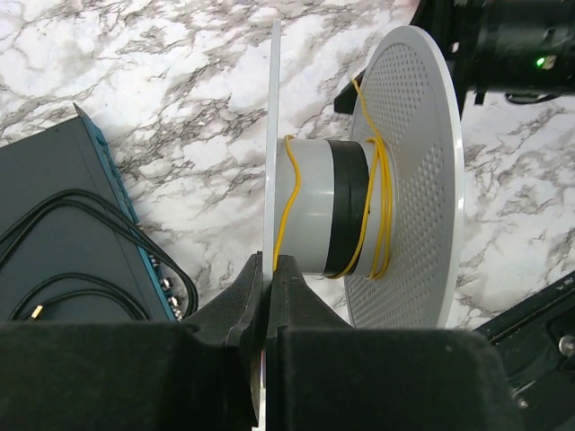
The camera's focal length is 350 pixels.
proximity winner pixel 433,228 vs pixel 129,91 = Pixel 433,228
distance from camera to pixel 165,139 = 18.0 inches
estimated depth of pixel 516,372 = 17.4 inches
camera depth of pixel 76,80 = 18.1 inches
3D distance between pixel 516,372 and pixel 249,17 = 23.4 inches
